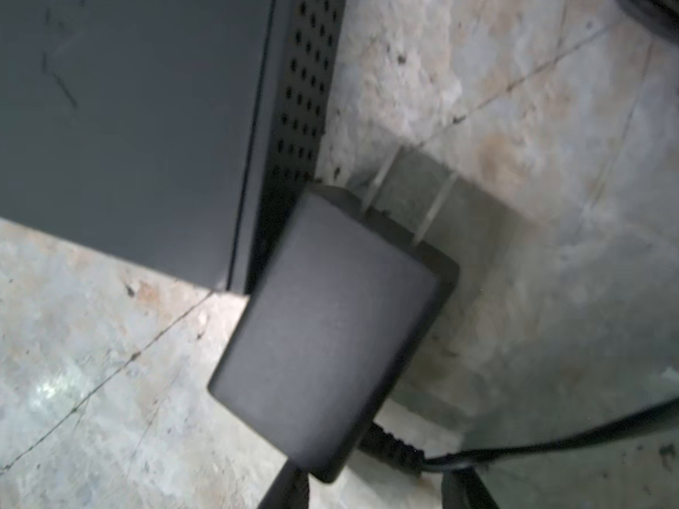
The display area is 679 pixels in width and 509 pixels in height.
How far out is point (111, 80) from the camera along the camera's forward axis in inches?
3.46

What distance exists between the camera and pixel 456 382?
0.310ft

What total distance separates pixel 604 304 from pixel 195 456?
12.0cm

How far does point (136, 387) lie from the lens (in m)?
0.129

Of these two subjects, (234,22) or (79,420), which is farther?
(79,420)

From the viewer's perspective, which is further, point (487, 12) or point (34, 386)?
point (34, 386)

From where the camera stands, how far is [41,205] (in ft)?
0.323

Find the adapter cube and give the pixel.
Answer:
[330, 326]

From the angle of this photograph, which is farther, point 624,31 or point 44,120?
point 44,120

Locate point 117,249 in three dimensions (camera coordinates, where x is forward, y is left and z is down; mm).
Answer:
(93, 49, -1)

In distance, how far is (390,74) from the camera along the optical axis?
9.2 centimetres

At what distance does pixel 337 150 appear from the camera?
98 millimetres

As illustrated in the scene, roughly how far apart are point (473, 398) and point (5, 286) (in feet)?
0.509

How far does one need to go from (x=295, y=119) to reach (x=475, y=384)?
0.072 metres

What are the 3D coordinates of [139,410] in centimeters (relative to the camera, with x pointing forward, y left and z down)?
(12.9, 6.2, 4.6)

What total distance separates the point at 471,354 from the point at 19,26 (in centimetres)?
12.6

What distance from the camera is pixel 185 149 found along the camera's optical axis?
0.275 feet

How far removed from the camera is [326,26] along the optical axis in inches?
3.40
